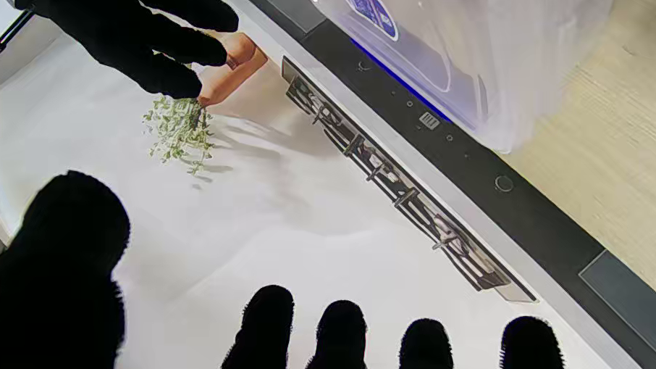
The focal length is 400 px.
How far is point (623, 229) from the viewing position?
0.302m

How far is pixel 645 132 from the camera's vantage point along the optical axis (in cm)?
21.6

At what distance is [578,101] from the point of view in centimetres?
24.5

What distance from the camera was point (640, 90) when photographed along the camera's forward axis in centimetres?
20.0

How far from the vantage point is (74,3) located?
8.57 inches

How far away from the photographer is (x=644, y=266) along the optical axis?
1.034ft

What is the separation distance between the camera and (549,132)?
0.290m

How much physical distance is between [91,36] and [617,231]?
380 mm

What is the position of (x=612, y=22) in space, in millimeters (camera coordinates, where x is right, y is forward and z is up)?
(120, 185, 68)

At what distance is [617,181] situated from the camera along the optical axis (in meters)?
0.266

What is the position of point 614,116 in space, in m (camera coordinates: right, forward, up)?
(0.149, 0.227, 0.035)

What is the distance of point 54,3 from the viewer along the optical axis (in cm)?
21.4

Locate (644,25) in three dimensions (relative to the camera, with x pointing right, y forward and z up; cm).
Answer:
(12.5, 17.5, 6.3)
